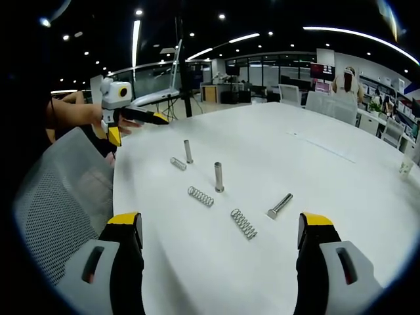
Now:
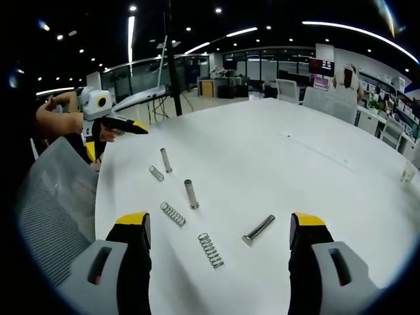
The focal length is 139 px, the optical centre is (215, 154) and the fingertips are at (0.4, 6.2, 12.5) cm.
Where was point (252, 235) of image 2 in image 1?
[276, 209]
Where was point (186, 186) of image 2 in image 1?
[216, 167]
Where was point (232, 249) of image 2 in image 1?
[260, 222]
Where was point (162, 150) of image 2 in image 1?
[185, 142]
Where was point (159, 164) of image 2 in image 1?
[180, 156]
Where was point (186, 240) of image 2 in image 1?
[214, 219]
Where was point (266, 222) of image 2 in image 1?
[285, 199]
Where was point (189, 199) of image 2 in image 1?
[217, 182]
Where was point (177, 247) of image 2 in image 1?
[205, 225]
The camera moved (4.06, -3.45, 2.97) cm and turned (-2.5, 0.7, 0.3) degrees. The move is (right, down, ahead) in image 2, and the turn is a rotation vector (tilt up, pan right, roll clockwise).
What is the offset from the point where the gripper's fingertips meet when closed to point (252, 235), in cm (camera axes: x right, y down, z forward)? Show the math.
In image 1: (276, 209)
Lens distortion: too large to triangulate
Depth by eye ~ 16.3 cm
Right of the camera ~ 5.0 cm
Down from the camera ~ 11.1 cm
From the fingertips = (right, down, depth) - fingertips = (5.0, 11.1, 16.3) - (0.4, 6.2, 12.5) = (4.6, 4.9, 3.8) cm
Between the fingers? no
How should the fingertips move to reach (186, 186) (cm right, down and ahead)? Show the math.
In image 1: (216, 167)
Lens distortion: small
Corrected for the turn = (216, 167) rotated by (2.5, -0.7, -0.3) degrees = (214, 161)
Disparity in x = 214 - 186 = 28 px
Pixels from centre = 214 - 215 = -1 px
Depth = (focal length * move right - pixels from centre * move ahead) / disparity = (139 * 4.06 - (-1) * 2.97) / 28 = (564.34 - (-2.97)) / 28 = 567.31 / 28 = 20.3 cm
Right of the camera ~ -4.4 cm
Down from the camera ~ 4.7 cm
From the fingertips = (right, down, depth) - fingertips = (-4.4, 4.7, 20.3) - (0.4, 6.2, 12.5) = (-4.8, -1.5, 7.8) cm
Between the fingers? no
